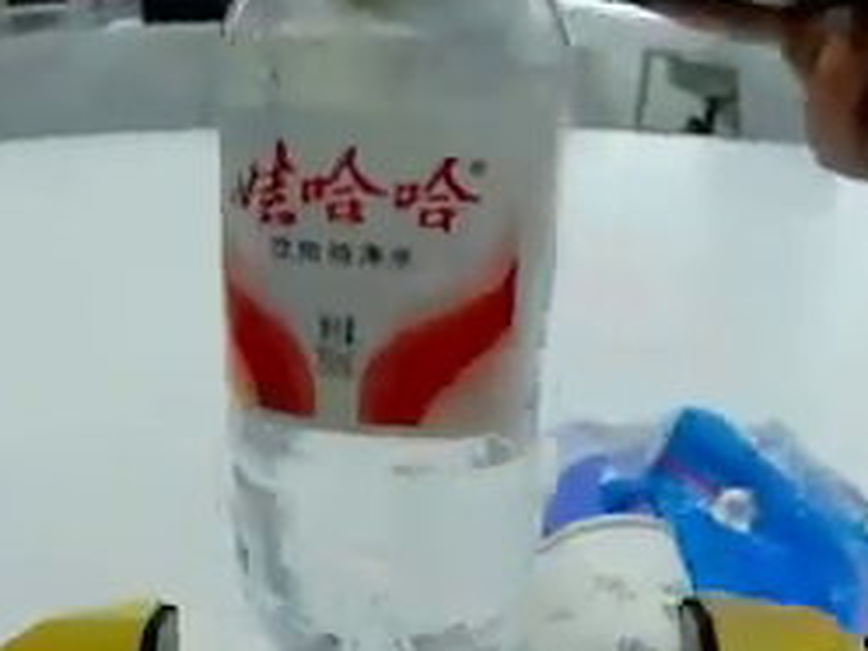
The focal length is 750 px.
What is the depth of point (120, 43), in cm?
107.4
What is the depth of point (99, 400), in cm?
40.3
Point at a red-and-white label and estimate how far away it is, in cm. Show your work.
Position in the image: (383, 243)
Opposite edges: (226, 269), (547, 276)
Apparent span = sqrt((547 - 226)^2 + (276 - 269)^2) = 321 px
Real span ≈ 4.7 cm
Depth = focal length * real span / apparent span = 750 * 4.7 / 321 = 11.0 cm
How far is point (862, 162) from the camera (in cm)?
16.1
